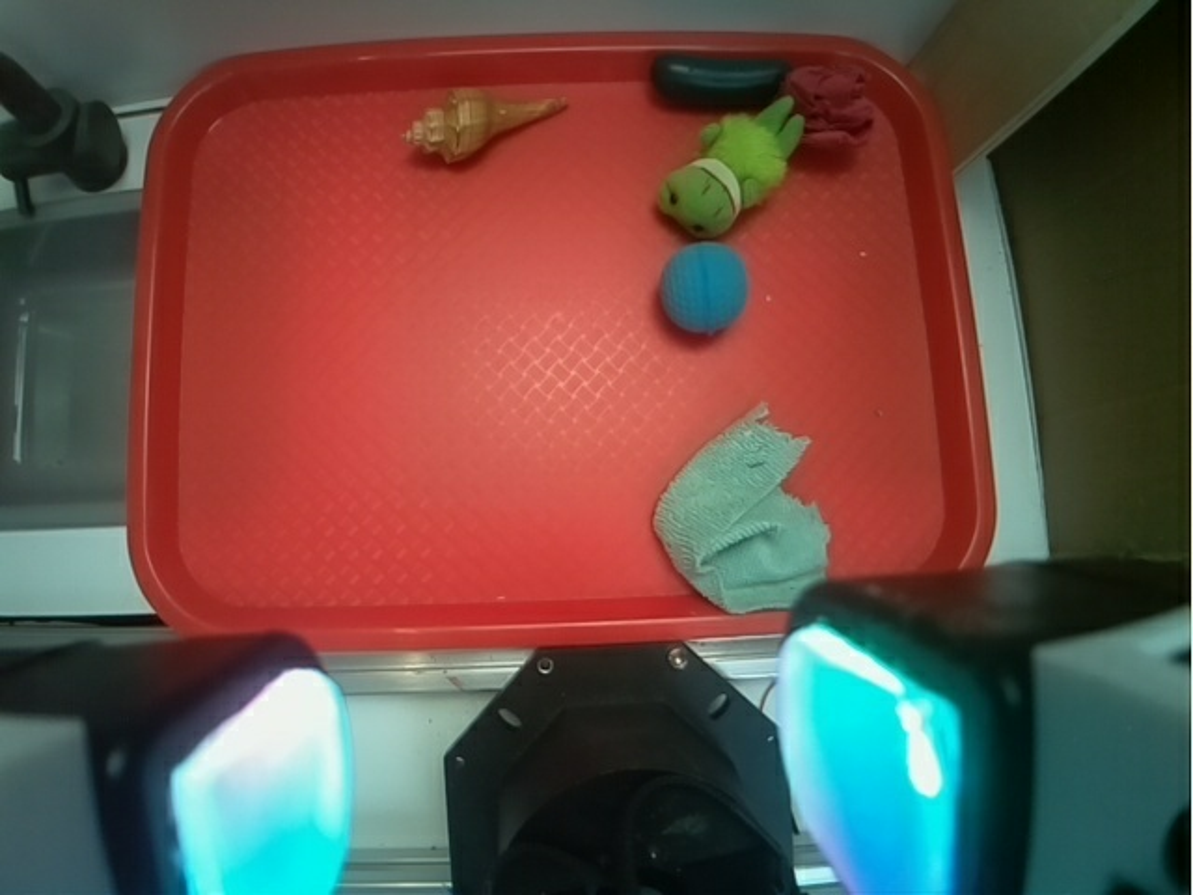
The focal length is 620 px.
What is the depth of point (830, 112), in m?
0.279
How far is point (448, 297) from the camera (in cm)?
29.2
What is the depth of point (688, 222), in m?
0.288
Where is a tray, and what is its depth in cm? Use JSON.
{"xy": [373, 467], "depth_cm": 28.8}
